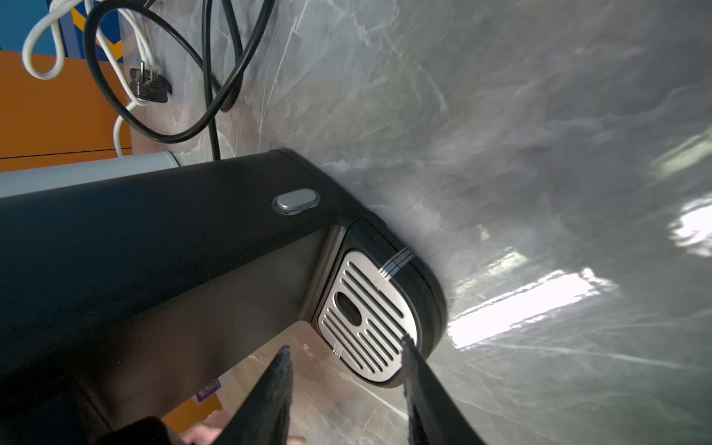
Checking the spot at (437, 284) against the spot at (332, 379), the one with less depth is the spot at (437, 284).
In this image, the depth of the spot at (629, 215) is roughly 9.9 cm.
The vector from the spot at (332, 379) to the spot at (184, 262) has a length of 23.5 cm.
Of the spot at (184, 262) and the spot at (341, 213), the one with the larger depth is the spot at (341, 213).
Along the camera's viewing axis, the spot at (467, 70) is 12.2 cm out.
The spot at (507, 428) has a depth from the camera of 15.9 cm.
